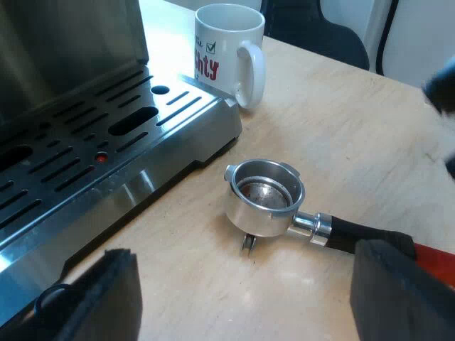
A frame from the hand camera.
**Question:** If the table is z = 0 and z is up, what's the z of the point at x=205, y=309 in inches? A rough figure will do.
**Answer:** 0

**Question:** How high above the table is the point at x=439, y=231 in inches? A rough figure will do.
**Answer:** 0

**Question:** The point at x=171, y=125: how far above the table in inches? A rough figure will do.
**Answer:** 2

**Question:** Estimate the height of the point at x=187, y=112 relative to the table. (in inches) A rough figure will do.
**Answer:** 2

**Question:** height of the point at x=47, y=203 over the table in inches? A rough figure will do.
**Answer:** 2

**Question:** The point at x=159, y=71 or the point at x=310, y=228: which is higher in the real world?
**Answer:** point at x=159, y=71

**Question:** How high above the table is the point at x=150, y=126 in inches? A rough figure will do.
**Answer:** 2

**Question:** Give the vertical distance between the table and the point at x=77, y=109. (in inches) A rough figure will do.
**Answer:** 2

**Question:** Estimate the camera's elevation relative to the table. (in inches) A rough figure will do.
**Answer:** 11

